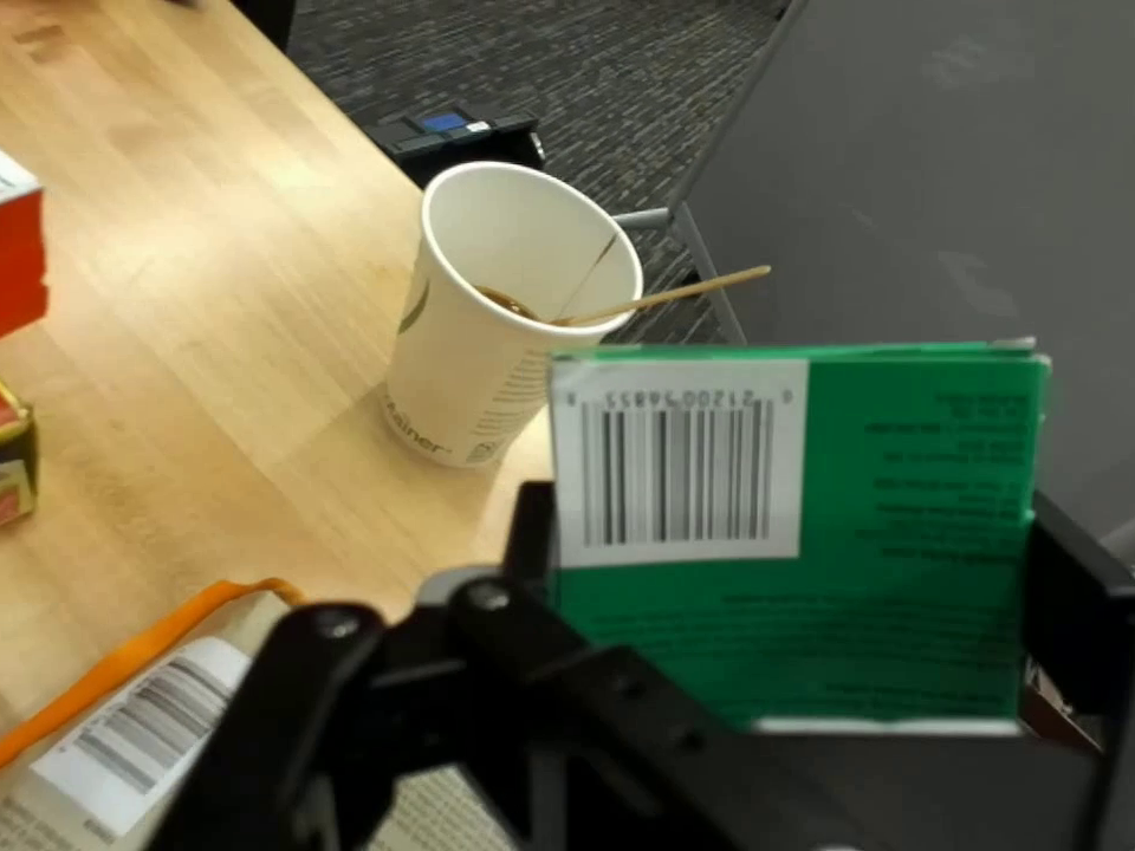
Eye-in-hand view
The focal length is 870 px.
the white paper cup-the green box closer to camera = green box
the white paper cup major axis length (centimeters) = 12
required jaw opening for the white paper cup (centimeters) = 7
